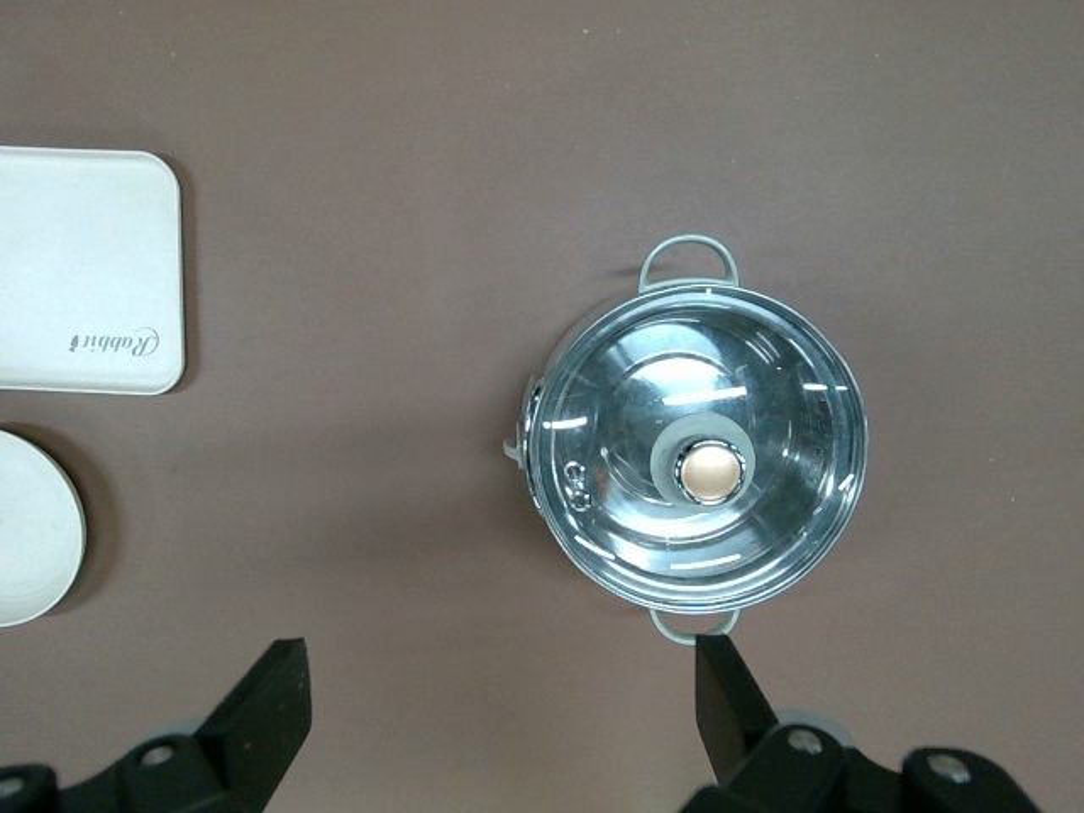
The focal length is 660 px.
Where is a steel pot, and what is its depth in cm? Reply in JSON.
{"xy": [690, 441], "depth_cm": 43.0}
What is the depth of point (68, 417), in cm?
62.6
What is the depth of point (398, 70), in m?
0.569
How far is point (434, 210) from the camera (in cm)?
58.4
